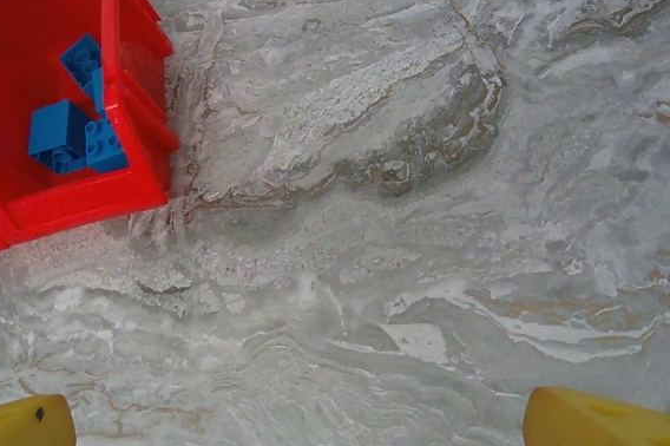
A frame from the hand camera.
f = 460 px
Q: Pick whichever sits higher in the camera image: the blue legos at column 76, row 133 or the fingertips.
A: The blue legos at column 76, row 133 is higher in the camera image.
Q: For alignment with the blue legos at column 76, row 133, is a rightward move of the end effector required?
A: No
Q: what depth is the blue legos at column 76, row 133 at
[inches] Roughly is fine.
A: In this image, the depth of the blue legos at column 76, row 133 is roughly 13 in.
